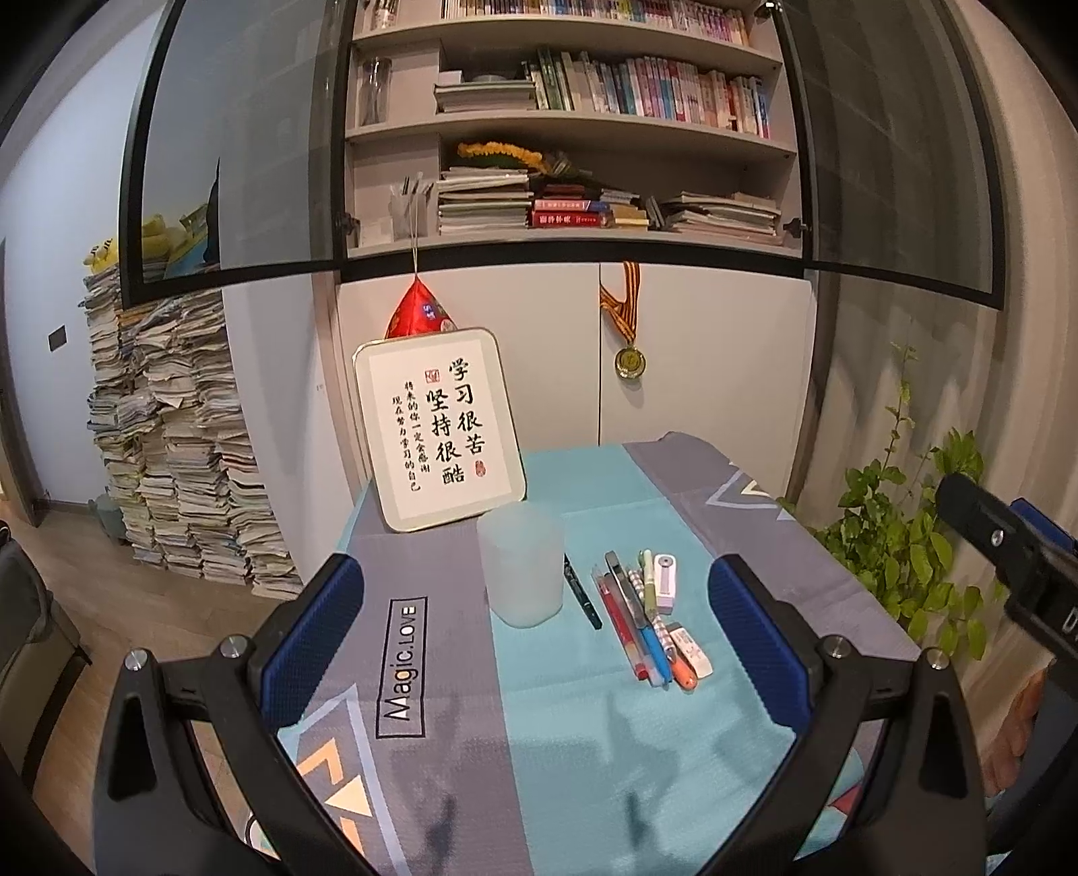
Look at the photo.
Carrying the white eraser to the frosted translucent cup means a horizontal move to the left in the frame.
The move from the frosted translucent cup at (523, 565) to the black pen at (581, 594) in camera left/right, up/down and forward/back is 55 mm to the right, 52 mm down and 64 mm forward.
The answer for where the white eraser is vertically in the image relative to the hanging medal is down.
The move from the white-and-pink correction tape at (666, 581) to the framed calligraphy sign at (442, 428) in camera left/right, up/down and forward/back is 250 mm to the left, 156 mm up and 131 mm forward.
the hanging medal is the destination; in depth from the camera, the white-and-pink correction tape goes farther
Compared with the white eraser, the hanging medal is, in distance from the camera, farther.
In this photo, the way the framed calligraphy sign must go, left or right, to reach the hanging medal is right.
